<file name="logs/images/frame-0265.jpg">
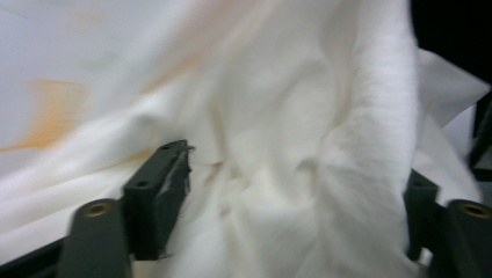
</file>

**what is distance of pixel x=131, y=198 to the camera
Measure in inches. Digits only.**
2.9

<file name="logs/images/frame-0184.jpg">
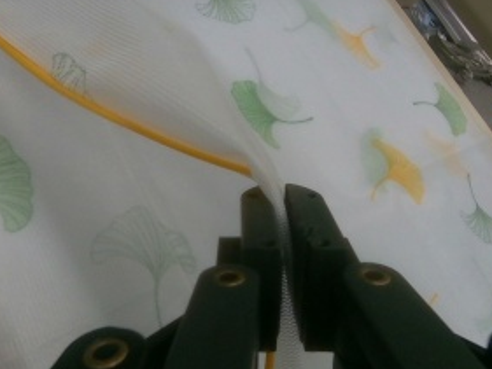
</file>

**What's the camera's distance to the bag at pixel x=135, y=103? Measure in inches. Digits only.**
7.0

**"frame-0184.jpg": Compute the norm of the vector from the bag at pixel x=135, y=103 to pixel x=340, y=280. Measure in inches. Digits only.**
5.5

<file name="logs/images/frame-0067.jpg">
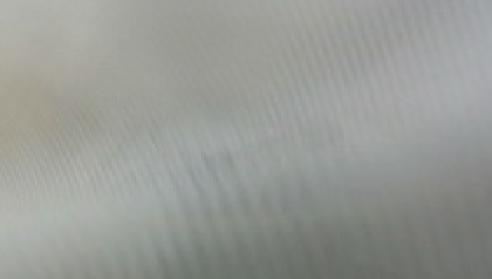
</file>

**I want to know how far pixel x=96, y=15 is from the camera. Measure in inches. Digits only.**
6.7

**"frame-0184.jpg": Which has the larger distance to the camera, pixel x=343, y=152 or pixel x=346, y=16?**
pixel x=346, y=16

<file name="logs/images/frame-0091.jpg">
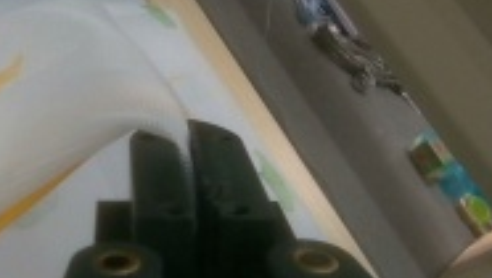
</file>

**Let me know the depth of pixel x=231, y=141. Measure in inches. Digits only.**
4.2

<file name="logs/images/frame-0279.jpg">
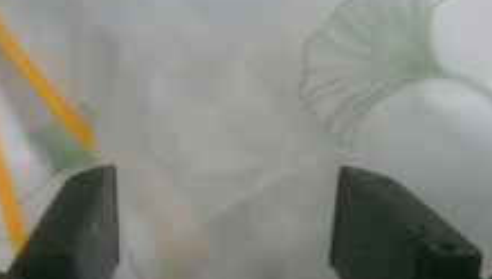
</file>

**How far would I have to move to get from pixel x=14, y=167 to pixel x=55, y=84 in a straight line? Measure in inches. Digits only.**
1.8

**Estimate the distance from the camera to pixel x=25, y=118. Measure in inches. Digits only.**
8.7

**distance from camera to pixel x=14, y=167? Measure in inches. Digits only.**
8.1

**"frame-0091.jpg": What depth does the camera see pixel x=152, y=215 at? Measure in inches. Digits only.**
3.2

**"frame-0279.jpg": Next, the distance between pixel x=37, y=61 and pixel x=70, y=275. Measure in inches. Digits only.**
7.5

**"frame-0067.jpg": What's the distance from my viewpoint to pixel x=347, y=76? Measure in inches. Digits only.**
6.8

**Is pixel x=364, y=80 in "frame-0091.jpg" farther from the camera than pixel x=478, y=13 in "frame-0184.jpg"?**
Yep.

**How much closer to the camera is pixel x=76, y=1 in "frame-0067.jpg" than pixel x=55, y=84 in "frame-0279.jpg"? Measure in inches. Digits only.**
2.2

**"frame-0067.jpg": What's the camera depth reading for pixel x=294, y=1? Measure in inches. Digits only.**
6.9

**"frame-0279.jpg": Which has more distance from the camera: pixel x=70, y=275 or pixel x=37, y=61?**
pixel x=37, y=61

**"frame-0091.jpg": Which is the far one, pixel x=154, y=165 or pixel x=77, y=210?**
pixel x=77, y=210

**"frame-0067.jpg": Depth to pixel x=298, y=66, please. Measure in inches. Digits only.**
6.7

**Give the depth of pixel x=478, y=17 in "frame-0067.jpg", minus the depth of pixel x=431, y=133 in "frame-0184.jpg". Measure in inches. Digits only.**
-5.4

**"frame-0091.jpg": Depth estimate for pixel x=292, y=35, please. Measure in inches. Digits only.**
89.5

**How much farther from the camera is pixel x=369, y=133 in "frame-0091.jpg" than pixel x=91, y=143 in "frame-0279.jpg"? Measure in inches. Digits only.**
81.2

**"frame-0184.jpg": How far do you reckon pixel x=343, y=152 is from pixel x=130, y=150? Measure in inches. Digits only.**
5.6

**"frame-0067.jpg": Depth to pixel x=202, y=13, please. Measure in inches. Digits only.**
6.8

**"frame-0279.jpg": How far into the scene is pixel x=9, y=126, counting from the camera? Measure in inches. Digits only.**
8.5

